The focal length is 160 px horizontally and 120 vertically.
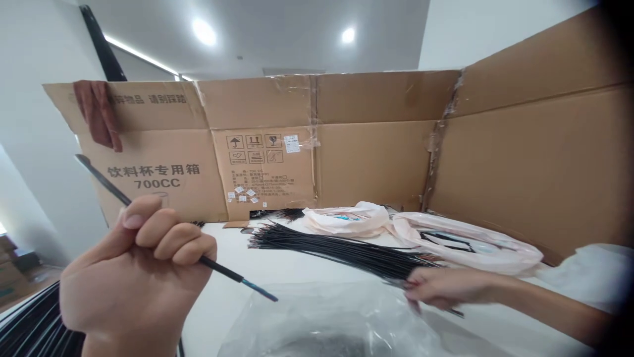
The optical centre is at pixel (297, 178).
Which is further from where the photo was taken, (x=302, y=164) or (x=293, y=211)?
(x=293, y=211)

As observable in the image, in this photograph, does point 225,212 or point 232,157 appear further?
point 225,212

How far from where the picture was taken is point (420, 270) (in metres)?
0.261

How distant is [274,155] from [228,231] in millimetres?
423

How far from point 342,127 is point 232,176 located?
1.638ft

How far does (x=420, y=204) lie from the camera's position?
734 millimetres

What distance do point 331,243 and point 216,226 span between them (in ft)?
1.536

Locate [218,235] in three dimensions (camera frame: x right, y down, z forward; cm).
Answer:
(-28.9, 27.3, 57.1)

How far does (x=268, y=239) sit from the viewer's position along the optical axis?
51.2 cm

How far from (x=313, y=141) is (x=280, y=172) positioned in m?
0.204

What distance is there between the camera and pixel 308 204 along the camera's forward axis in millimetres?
668

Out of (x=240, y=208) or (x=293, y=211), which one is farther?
(x=293, y=211)

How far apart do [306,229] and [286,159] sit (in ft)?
1.182

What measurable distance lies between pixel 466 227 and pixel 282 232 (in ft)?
1.957

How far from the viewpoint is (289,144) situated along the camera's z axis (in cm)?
59.9

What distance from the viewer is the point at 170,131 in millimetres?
571

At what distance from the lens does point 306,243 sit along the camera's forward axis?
478 millimetres

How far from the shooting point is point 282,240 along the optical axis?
50.3 centimetres

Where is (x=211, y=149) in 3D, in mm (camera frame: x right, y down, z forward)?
(-331, -149, 608)

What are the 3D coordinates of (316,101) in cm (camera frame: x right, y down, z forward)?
(6.8, -35.3, 54.5)

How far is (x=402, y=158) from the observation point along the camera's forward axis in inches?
26.00
